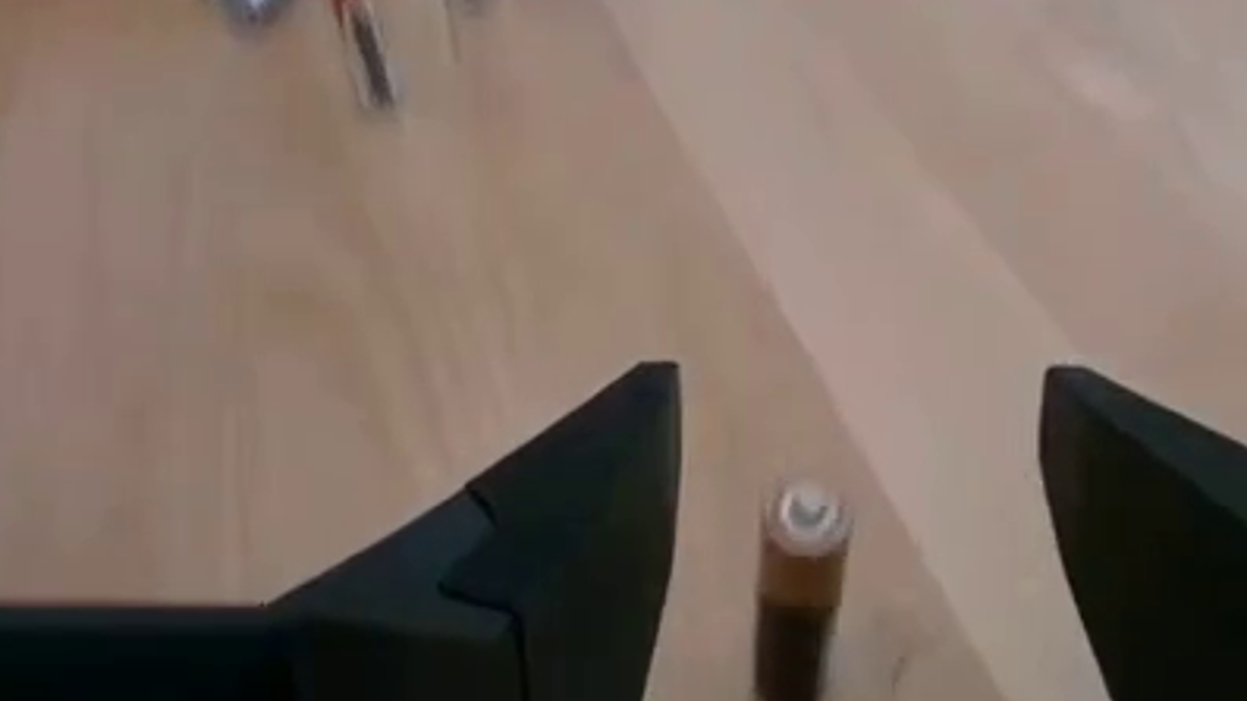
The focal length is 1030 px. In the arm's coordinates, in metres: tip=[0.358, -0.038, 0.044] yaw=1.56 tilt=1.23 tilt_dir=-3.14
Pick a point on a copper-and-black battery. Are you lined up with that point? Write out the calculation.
Copper-and-black battery: at (805, 520)
Spot straight below the gripper: (859, 645)
Offset right in the picture ≈ -0.007 m
Offset up in the picture ≈ -0.007 m (measured in the arm's xy plane; from this camera angle, the point appears above the landing spot)
Picture right, in the arm's axes = (cos(yaw), sin(yaw)) = (cos(1.56), sin(1.56)) = (0.011, 1.000)
Picture up, in the arm's axes = (-sin(yaw), cos(yaw)) = (-1.000, 0.011)
Move = offset right * picture right + offset up * picture up = -0.007 * (0.011, 1.000) + (-0.007) * (-1.000, 0.011) = (0.007, -0.007) m
Target = tip + move = (0.358, -0.038) + (0.007, -0.007) = (0.365, -0.045) m
Distance to move = sqrt(0.007^2 + (-0.007)^2) = 0.010 m
Lined up (within 0.02 m)? 0.010 < 0.02, so yes
